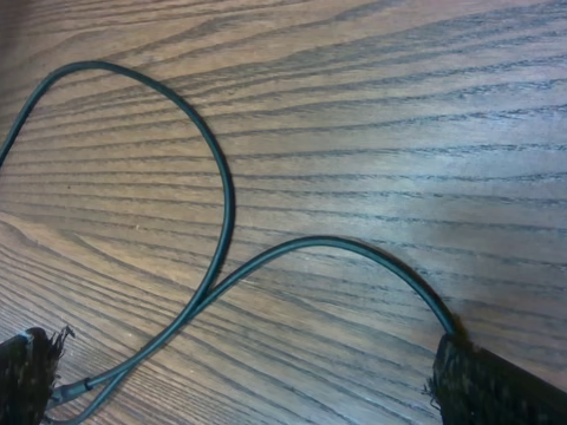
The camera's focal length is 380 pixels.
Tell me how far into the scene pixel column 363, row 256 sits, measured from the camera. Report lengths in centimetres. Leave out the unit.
14.8

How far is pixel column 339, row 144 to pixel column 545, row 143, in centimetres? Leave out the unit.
6.6

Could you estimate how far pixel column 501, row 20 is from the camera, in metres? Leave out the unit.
0.133

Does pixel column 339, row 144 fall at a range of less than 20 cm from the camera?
yep

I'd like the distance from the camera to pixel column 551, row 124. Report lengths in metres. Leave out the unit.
0.127

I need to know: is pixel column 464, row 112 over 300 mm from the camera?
nope

